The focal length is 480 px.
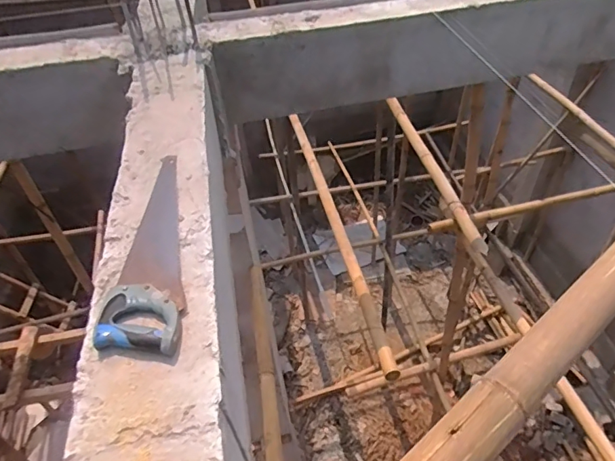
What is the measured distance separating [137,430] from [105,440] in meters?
0.041

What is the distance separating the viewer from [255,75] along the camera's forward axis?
1.647 meters

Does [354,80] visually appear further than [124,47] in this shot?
Yes

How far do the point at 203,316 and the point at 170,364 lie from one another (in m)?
0.090

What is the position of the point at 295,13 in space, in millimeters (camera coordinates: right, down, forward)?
(-38, -750, 1647)

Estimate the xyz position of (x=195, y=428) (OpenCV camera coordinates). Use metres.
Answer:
(-0.153, 0.271, 0.666)

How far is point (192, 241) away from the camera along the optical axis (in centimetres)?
93.2

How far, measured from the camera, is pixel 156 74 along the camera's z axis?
1.382 metres

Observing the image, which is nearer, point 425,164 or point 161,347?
point 161,347

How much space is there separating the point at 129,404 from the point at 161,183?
0.497 m

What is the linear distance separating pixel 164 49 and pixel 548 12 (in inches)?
53.70

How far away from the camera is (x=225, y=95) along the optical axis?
1695 mm

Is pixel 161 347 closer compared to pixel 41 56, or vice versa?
pixel 161 347

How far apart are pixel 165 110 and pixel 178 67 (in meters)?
0.221

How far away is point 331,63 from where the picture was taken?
1.656 metres

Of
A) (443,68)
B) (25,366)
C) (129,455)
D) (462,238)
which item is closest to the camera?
(129,455)

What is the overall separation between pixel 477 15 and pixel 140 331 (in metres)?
1.519

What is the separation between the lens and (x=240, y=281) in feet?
6.658

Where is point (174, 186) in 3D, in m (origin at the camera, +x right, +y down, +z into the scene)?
(-0.281, -0.095, 1.036)

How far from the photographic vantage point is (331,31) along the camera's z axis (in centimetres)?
156.0

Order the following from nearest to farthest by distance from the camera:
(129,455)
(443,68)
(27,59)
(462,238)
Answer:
1. (129,455)
2. (27,59)
3. (443,68)
4. (462,238)

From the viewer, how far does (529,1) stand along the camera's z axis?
1.661 meters

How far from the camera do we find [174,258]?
35.58 inches
